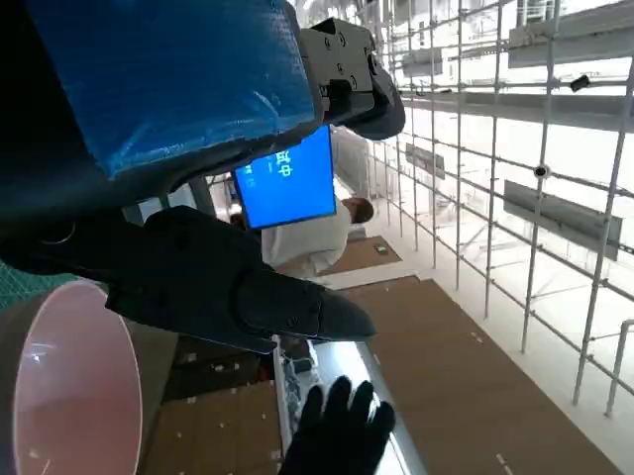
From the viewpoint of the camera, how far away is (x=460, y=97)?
11.391 ft

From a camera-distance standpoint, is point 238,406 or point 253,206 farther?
point 238,406

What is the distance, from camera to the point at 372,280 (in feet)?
13.360

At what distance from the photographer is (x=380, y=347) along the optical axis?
3.083m

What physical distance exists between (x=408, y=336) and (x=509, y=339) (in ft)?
2.546

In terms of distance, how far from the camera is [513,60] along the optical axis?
2.747 meters

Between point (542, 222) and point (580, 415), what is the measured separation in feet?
4.317

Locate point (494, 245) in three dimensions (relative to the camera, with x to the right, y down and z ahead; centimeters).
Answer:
(163.2, 5.2, 352.8)

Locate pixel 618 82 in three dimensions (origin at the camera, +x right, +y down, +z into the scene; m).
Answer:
(1.631, -0.850, 2.074)

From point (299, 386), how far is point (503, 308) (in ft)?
6.224

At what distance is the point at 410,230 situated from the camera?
4.982 meters

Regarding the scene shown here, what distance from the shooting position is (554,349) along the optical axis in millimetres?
2861

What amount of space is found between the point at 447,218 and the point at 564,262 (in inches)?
62.42

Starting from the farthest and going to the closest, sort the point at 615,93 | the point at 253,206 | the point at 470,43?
the point at 470,43 > the point at 615,93 > the point at 253,206

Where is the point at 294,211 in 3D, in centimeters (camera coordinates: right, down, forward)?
(-7.8, -10.8, 145.5)

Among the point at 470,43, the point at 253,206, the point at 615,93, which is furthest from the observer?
the point at 470,43

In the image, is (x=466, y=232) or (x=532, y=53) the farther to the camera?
(x=466, y=232)

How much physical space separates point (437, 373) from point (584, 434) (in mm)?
885

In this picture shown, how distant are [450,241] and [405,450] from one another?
2530 mm

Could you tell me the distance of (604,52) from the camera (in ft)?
6.830

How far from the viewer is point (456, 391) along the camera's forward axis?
2.573 metres

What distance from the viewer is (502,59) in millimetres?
2901

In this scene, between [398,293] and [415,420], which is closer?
[415,420]
